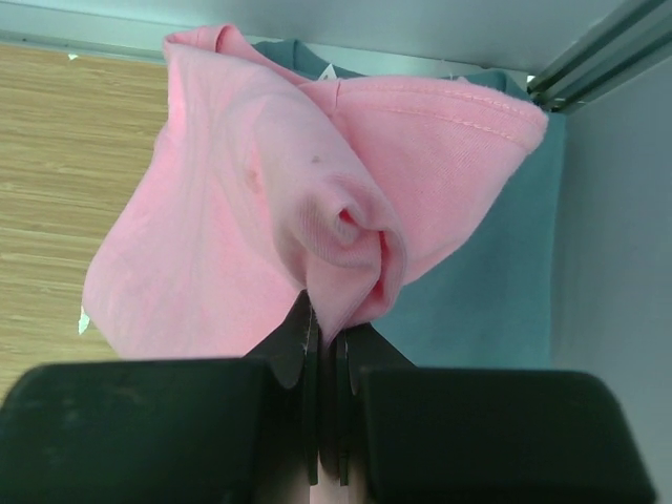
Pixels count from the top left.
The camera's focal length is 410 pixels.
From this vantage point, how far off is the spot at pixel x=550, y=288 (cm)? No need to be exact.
29 centimetres.
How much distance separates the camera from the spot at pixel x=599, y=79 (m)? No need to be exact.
0.27 metres.
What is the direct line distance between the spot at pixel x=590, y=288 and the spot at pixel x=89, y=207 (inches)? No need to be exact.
14 inches.
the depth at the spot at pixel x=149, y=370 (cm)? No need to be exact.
3 centimetres.
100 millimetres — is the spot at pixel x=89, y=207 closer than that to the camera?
Nope.
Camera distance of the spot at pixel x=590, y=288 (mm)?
267 millimetres.
